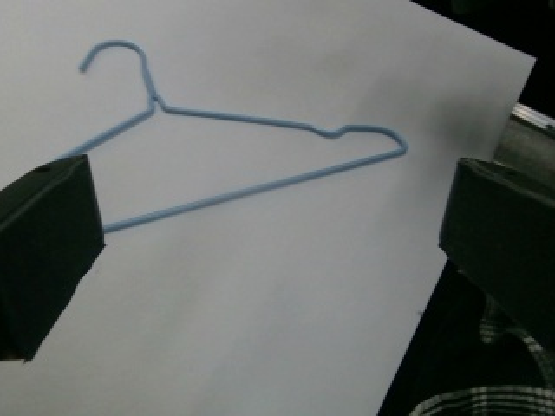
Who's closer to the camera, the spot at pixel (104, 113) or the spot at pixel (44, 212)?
In the comparison between the spot at pixel (104, 113) and the spot at pixel (44, 212), the closer to the camera is the spot at pixel (44, 212).
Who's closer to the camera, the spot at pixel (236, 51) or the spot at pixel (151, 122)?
In the comparison between the spot at pixel (236, 51) and the spot at pixel (151, 122), the closer to the camera is the spot at pixel (151, 122).
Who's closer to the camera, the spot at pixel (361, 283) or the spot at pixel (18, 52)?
In the comparison between the spot at pixel (361, 283) and the spot at pixel (18, 52), the closer to the camera is the spot at pixel (361, 283).
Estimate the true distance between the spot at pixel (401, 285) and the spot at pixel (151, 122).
The estimated distance from the spot at pixel (151, 122) to the spot at pixel (401, 285) is 9.1 inches.
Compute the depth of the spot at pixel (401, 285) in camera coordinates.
From where the picture was taken, the spot at pixel (401, 285) is about 10.7 inches away.
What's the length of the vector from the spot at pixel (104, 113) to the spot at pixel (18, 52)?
A string stretched from the spot at pixel (104, 113) to the spot at pixel (18, 52) would measure 4.2 inches.
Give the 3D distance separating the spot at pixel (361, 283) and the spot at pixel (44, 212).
The distance of the spot at pixel (361, 283) from the spot at pixel (44, 212) is about 9.0 inches.
